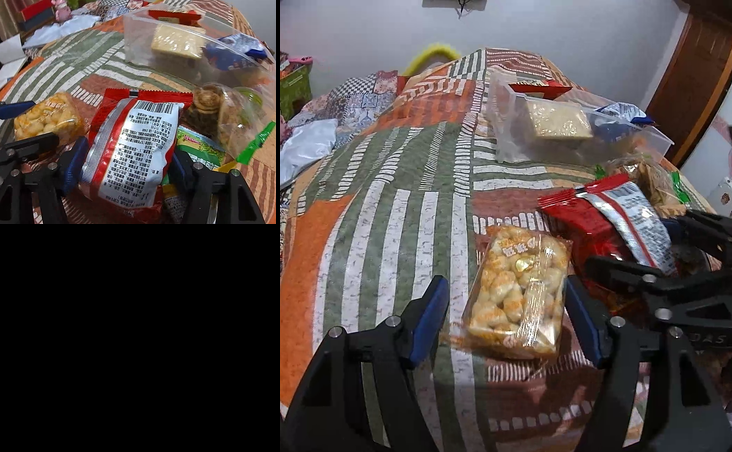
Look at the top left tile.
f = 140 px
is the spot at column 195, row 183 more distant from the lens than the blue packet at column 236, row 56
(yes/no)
no
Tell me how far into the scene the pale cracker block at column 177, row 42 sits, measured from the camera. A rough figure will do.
Depth: 15 cm.
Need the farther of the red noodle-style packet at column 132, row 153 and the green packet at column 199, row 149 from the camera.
The green packet, I'd say.
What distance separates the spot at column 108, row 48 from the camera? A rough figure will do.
Roughly 23 cm from the viewpoint.
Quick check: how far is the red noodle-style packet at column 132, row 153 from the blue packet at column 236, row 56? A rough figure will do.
That's roughly 15 cm.
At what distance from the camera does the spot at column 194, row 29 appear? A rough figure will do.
About 16 cm.
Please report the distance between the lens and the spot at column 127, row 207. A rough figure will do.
Estimated at 7 cm.
